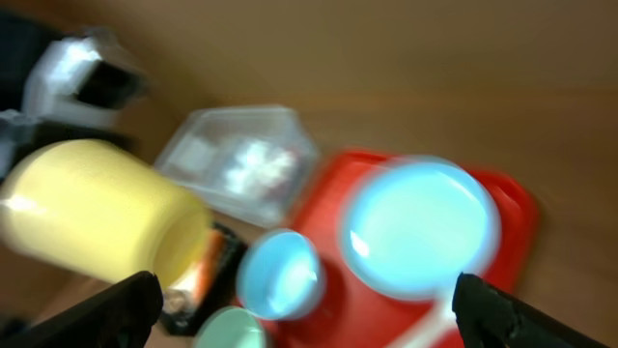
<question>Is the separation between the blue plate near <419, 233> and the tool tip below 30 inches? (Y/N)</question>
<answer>Y</answer>
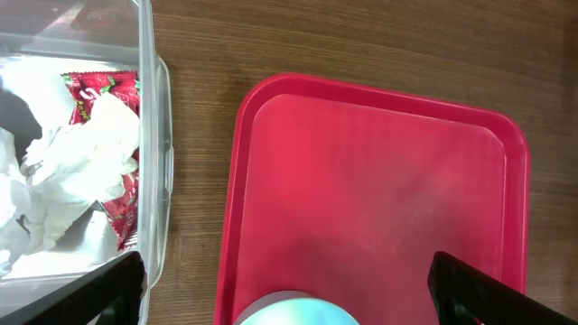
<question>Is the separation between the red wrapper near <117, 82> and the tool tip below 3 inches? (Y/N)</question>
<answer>N</answer>
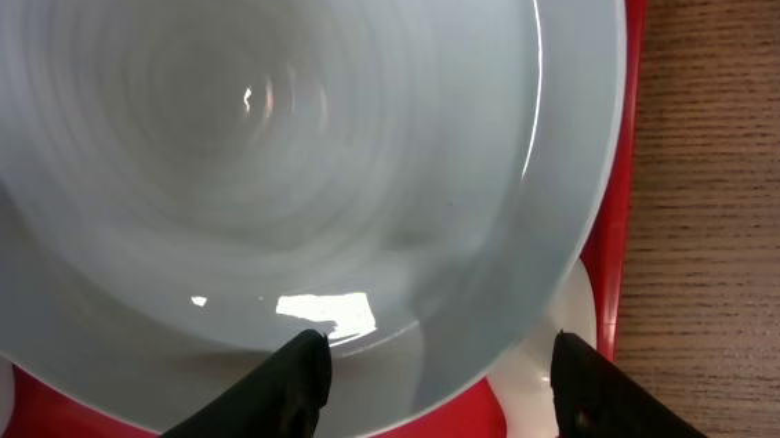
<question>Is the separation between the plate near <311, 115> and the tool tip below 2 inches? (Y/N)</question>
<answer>N</answer>
